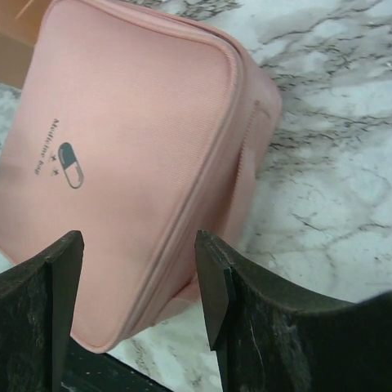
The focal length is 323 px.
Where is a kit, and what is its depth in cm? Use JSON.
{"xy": [127, 131], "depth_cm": 22.5}
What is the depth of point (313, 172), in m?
0.253
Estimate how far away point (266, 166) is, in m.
0.274
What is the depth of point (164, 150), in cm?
20.9
